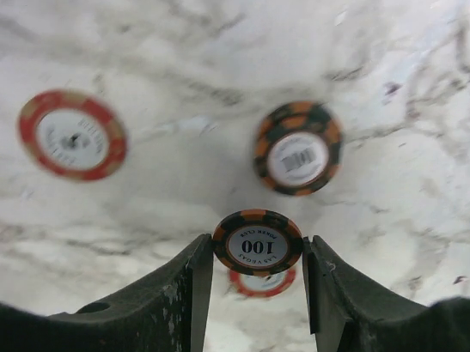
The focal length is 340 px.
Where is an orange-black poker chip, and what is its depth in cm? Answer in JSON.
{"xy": [298, 142], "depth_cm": 15.5}
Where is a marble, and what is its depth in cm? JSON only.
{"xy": [426, 75], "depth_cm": 14.5}
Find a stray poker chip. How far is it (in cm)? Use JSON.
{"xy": [71, 133], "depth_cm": 13.8}
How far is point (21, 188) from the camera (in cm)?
14.9
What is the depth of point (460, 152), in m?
0.171
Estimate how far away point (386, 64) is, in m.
0.140
